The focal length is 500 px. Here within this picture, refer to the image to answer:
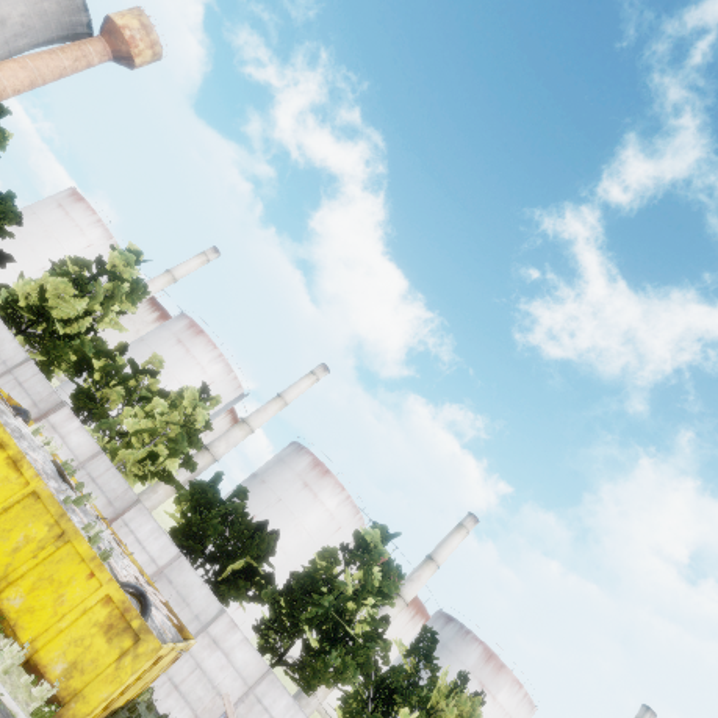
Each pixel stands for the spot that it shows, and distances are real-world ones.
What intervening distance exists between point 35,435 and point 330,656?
50.4ft

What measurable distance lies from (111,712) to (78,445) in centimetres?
1125

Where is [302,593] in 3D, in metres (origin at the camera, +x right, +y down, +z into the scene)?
(-2.41, 10.27, 21.77)

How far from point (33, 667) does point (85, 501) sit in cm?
552

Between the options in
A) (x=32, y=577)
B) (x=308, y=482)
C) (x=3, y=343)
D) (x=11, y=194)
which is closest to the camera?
(x=32, y=577)

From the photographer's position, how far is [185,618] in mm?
19794

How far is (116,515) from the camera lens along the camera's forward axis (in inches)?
840

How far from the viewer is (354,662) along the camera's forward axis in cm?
2270

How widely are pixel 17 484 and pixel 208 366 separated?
4442cm

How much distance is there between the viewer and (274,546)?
26.0 m

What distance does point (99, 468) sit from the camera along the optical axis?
2215cm

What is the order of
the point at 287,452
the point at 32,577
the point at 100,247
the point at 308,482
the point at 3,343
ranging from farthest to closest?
the point at 100,247 → the point at 287,452 → the point at 308,482 → the point at 3,343 → the point at 32,577

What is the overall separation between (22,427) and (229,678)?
38.6 feet

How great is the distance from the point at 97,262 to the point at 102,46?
7034cm

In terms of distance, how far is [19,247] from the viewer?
204ft

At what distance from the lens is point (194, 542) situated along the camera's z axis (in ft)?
84.1

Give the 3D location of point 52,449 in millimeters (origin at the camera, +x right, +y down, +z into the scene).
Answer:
(-10948, 3302, 18589)

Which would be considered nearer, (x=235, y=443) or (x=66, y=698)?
(x=66, y=698)

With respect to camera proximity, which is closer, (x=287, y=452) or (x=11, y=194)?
(x=11, y=194)

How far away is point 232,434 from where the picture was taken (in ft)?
179

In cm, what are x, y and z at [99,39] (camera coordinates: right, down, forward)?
(-3899, -4805, 7927)

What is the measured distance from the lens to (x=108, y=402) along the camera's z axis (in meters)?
28.2
